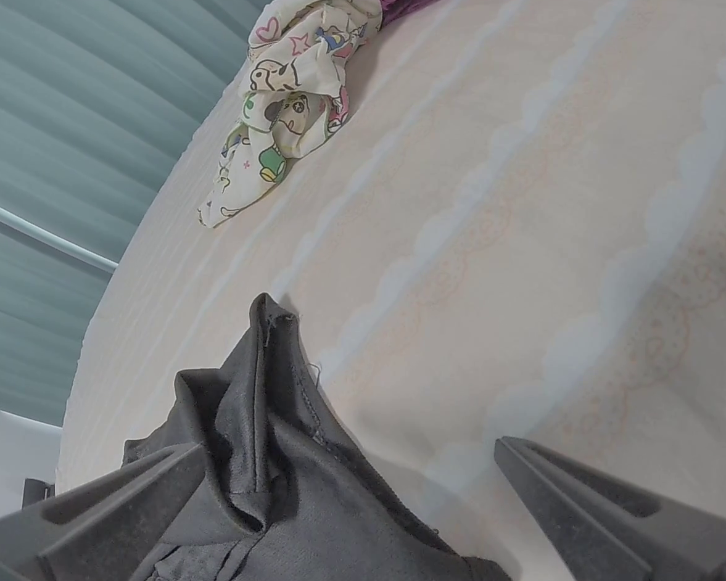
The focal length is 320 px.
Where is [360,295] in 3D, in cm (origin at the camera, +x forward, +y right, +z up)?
(15.9, -0.1, -0.3)

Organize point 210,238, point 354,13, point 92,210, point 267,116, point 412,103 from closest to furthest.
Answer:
point 412,103
point 267,116
point 354,13
point 210,238
point 92,210

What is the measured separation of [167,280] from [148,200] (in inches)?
49.10

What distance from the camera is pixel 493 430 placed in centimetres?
9.7

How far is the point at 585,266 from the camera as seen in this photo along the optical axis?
97mm

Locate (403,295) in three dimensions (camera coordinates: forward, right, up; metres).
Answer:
(0.142, 0.018, -0.002)

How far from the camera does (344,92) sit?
0.755ft

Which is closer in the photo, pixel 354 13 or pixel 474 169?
pixel 474 169

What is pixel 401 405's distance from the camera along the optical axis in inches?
4.82

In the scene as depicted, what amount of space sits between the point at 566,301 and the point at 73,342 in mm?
2280

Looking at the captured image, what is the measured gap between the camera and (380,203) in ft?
0.58

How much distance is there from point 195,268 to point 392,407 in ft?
1.02

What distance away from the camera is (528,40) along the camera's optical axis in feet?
0.49

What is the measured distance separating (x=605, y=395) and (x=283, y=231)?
8.57 inches

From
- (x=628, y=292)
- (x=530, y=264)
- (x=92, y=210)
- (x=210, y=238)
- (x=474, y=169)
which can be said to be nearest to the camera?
(x=628, y=292)

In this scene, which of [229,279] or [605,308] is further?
[229,279]

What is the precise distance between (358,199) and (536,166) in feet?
0.34

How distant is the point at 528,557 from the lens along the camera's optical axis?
0.07 meters

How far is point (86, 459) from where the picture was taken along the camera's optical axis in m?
0.45

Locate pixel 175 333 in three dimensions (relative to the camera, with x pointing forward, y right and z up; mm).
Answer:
(313, -204, -47)

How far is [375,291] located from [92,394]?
0.80 metres

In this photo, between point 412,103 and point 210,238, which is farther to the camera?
point 210,238

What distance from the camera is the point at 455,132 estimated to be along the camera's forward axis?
160mm
